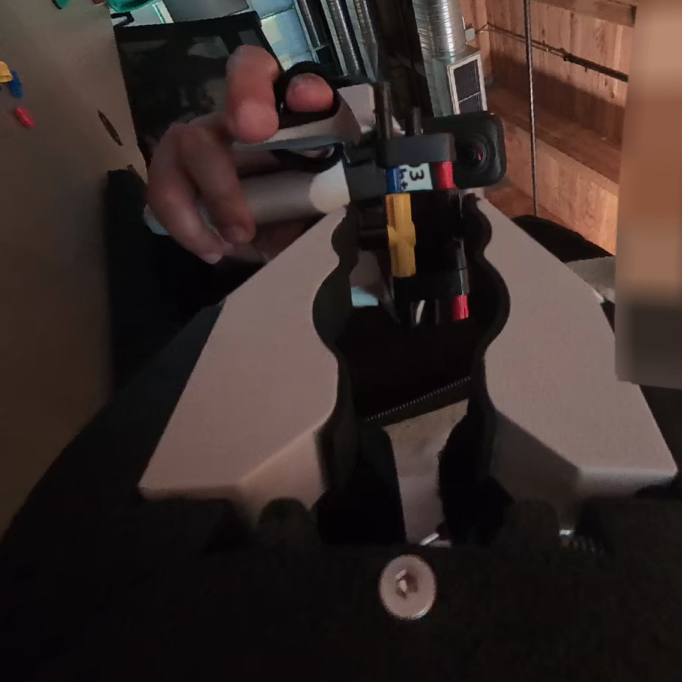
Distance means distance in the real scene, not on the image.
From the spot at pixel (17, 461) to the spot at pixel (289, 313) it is 107 mm.
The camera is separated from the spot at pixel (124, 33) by 1152 mm.
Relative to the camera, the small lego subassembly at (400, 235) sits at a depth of 134 mm.
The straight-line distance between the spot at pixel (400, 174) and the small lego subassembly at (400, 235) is 17 mm.
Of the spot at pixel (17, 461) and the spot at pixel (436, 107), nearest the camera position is the spot at pixel (17, 461).
